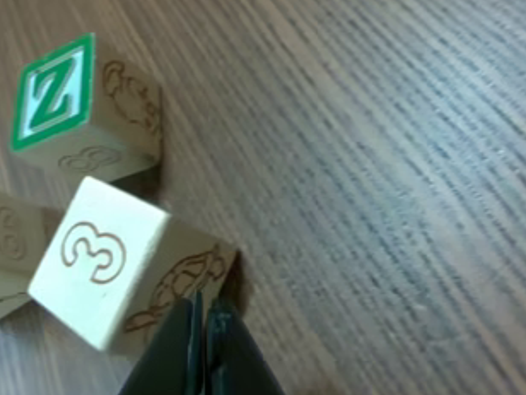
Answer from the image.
Operator: Relative to the photo, should the green-faced cube at (89,106) be pushed down or up so it arrives at the pale whitish block at (127,260)?
Options: down | up
Robot: down
Operator: Is the 30 mm finger gap wide enough to fit the green-faced cube at (89,106)?
Options: No | Yes
Robot: No
Operator: Centring the green-faced cube at (89,106) horizontally in the frame: does it need to travel right or left?
Options: right | left
Robot: right
